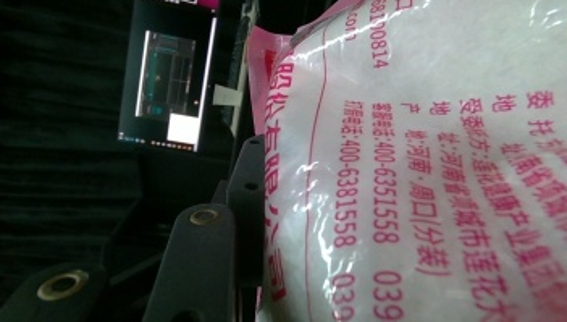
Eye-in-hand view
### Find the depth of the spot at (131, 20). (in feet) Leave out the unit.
5.5

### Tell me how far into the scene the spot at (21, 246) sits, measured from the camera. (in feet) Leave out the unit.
7.1

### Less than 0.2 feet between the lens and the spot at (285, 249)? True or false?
false

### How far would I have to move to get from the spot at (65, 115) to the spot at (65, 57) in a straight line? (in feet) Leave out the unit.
1.1

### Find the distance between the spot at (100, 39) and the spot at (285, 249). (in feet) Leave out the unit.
7.5

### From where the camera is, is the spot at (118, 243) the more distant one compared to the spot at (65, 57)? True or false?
false

